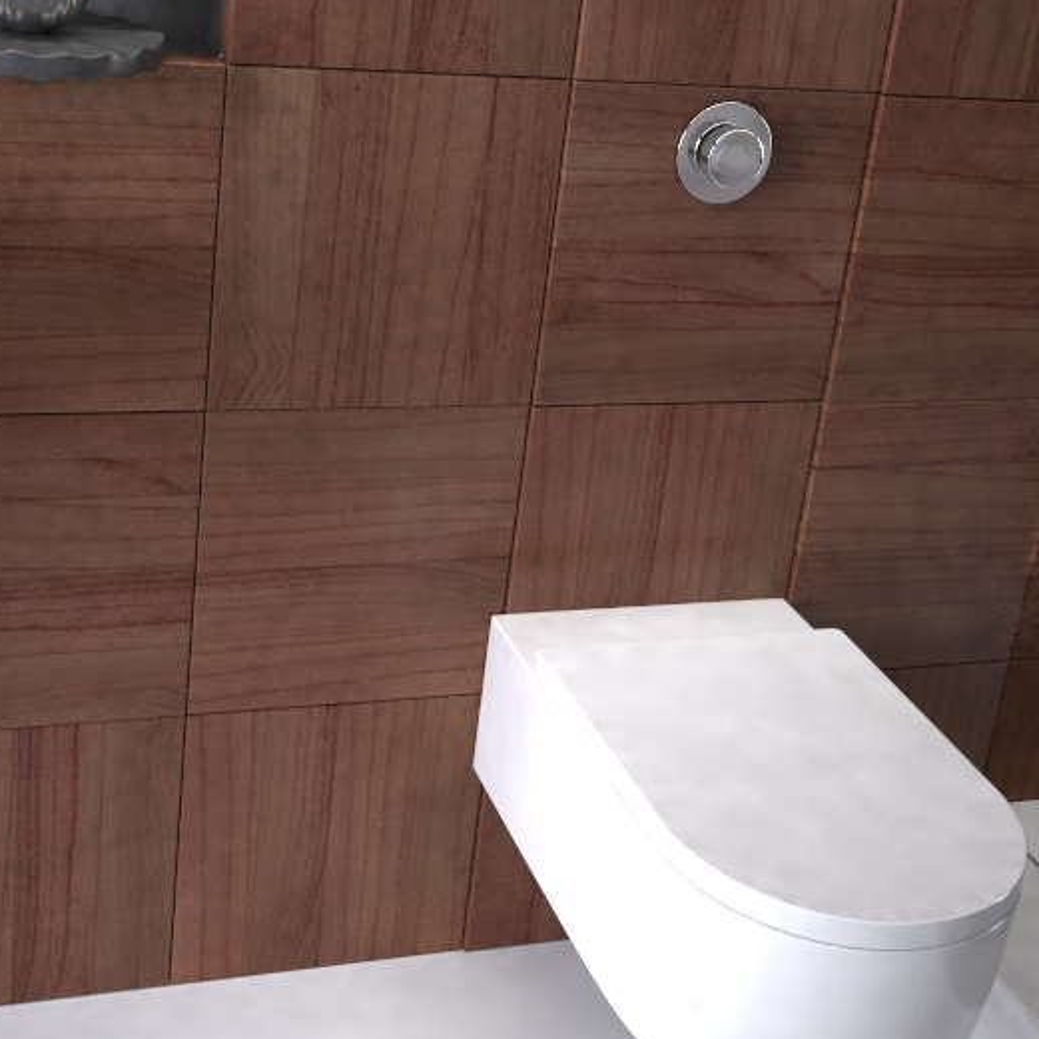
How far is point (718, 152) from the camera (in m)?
1.63
